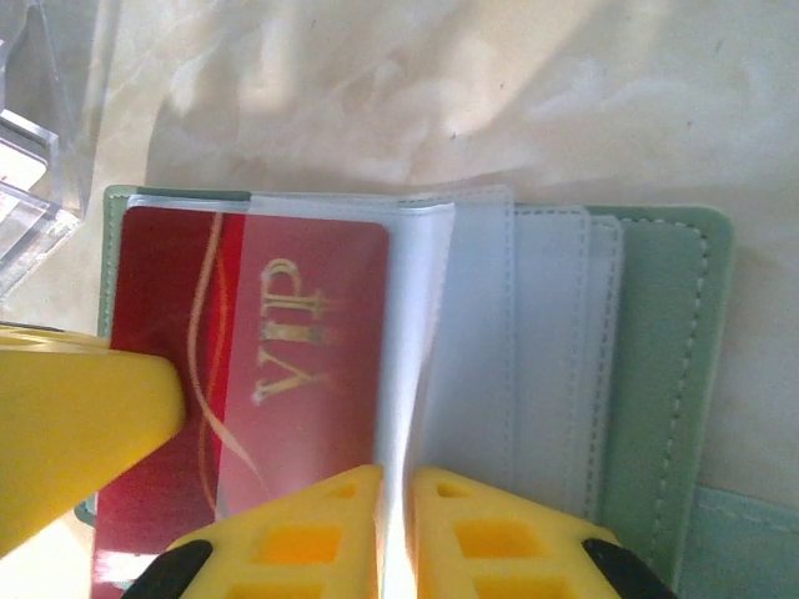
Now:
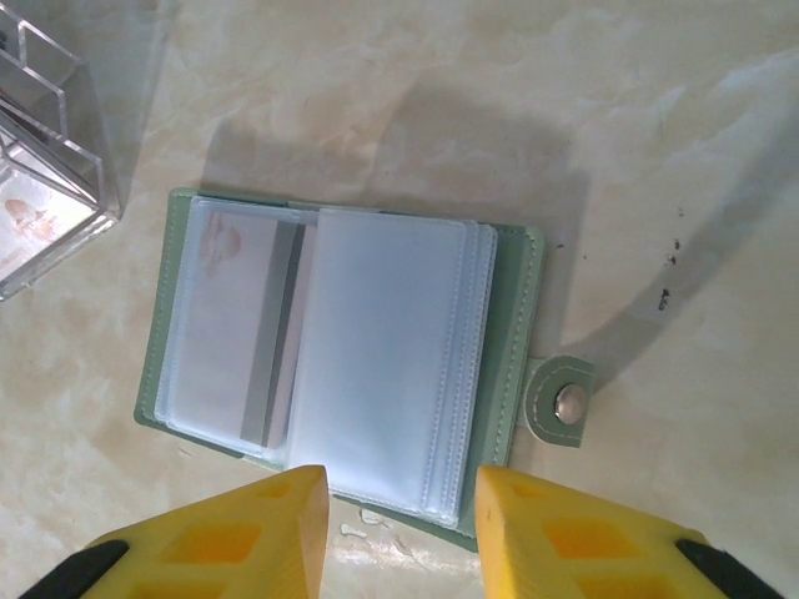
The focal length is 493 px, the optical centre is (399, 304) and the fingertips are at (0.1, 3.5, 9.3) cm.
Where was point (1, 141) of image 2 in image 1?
out of view
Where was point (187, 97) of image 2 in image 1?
[154, 35]
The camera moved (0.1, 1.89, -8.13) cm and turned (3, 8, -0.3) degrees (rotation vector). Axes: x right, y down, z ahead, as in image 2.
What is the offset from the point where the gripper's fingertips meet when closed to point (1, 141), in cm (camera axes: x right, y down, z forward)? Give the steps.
Same point in image 1: out of view, so can't triangulate
Estimated depth ≈ 20.4 cm
Right of the camera ≈ -16.7 cm
Down from the camera ≈ -6.9 cm
From the fingertips = (right, down, depth) - fingertips = (-16.7, -6.9, 20.4) - (0.1, 3.5, 9.3) = (-16.8, -10.4, 11.1) cm
If I closed now, would that point be between the fingertips? no
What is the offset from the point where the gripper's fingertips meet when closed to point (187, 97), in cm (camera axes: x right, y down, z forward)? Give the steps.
Same point in image 1: (154, 35)
Lens distortion: small
Corrected for the turn = (154, 35) rotated by (-3, -8, 0.3) degrees = (71, 45)
Parallax in x = 71 - 187 = -116 px
Pixels from centre = 71 - 399 = -328 px
Depth = (focal length * move right - pixels from centre * move ahead) / parallax = (493 * 0.1 - (-328) * (-8.13)) / (-116) = (49.3 - 2666.64) / (-116) = -2617.34 / (-116) = 22.6 cm
Right of the camera = (x - centre x) * depth / focal length = (187 - 399) * 22.6 / 493 = -9.7 cm
Down from the camera = (y - centre y) * depth / focal length = (97 - 304) * 22.6 / 493 = -9.5 cm
From the fingertips = (right, down, depth) - fingertips = (-9.7, -9.5, 22.6) - (0.1, 3.5, 9.3) = (-9.8, -13.0, 13.3) cm
If I closed now, would that point be between the fingertips? no
